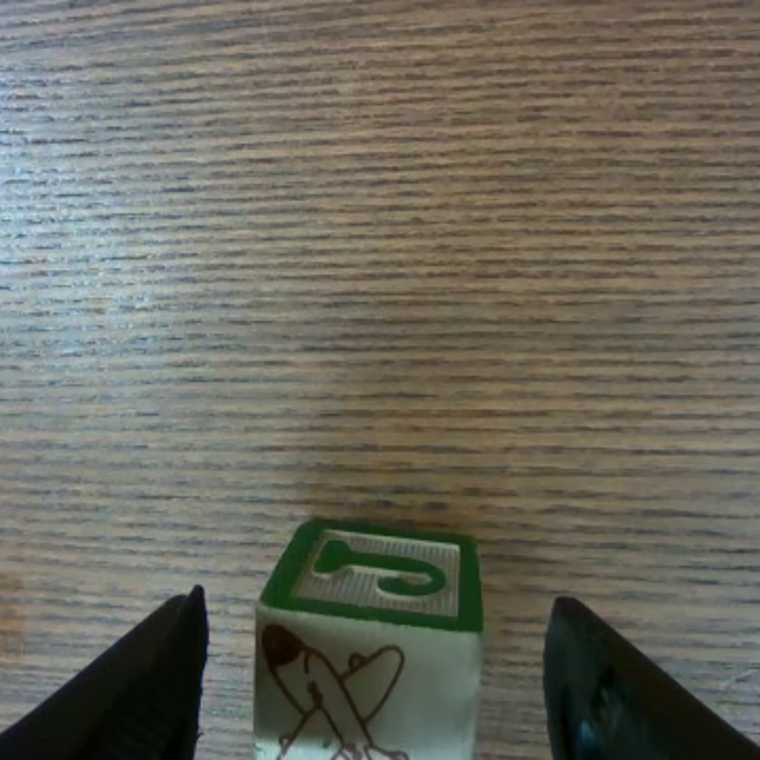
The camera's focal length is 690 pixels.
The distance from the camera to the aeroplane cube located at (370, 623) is 8.6 cm.
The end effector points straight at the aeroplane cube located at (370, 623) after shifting 0.0 cm left and 0.7 cm up.
